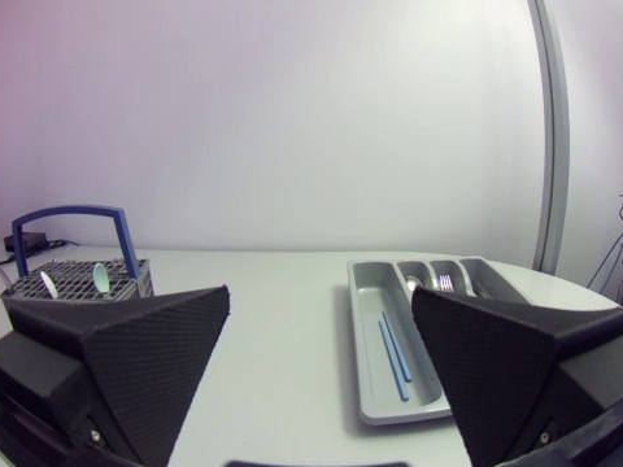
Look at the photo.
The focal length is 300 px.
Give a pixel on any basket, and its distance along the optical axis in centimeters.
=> column 78, row 275, 30.9 cm
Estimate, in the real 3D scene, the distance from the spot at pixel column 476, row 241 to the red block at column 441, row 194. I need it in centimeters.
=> Not visible
